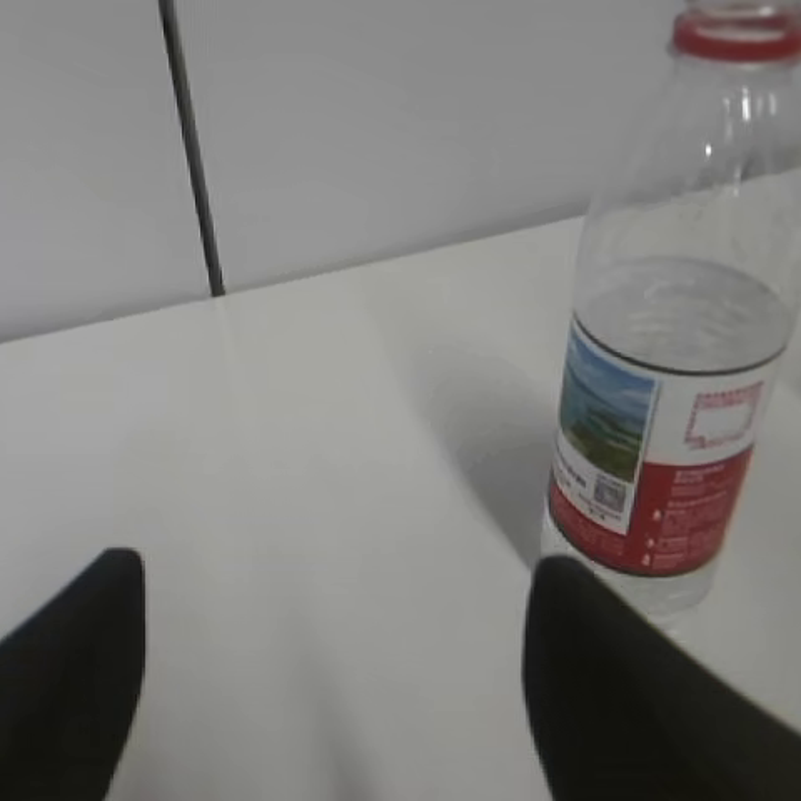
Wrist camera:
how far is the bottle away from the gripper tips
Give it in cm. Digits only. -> 14.6
